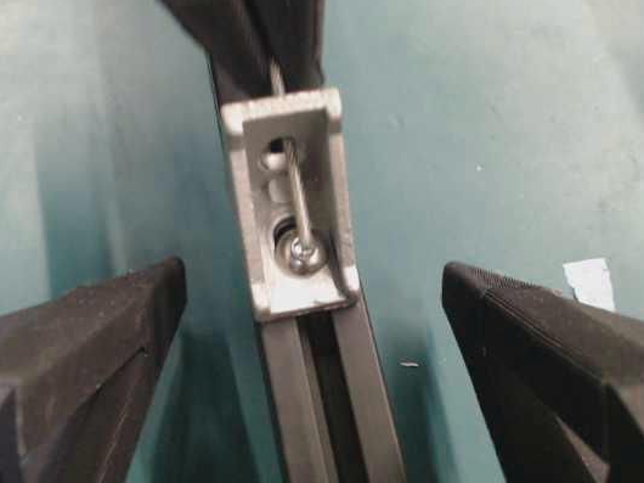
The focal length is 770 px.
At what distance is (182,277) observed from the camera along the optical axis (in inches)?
6.54

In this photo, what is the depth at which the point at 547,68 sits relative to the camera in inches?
8.13

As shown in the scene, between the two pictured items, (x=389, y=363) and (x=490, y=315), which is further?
(x=389, y=363)

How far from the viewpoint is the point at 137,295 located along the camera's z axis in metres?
0.139

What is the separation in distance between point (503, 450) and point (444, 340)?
1.81 inches

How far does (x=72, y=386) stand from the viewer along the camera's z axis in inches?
4.18

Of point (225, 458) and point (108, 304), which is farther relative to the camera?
point (225, 458)

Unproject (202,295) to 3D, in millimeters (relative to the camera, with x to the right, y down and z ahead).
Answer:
(-27, 12, 175)

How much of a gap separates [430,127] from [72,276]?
0.095 m

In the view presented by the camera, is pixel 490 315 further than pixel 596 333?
Yes

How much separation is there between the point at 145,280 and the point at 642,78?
142mm

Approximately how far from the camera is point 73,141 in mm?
189

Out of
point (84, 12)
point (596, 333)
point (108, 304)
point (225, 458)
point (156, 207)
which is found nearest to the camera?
point (596, 333)

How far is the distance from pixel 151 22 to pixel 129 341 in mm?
107

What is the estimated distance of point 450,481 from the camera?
163 millimetres

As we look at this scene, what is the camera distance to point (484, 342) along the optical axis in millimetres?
138

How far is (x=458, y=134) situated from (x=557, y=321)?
0.089 m

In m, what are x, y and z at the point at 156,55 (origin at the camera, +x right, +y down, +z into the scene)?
(-0.043, -0.048, 0.200)

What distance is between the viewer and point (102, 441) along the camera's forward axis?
0.428 feet

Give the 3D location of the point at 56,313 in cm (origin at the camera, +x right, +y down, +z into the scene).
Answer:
(-4.3, 1.2, 12.4)

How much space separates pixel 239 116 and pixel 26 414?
0.179ft

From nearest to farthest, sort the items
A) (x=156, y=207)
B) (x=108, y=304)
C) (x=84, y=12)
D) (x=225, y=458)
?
(x=108, y=304)
(x=225, y=458)
(x=156, y=207)
(x=84, y=12)

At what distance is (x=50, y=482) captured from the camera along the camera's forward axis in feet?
0.381
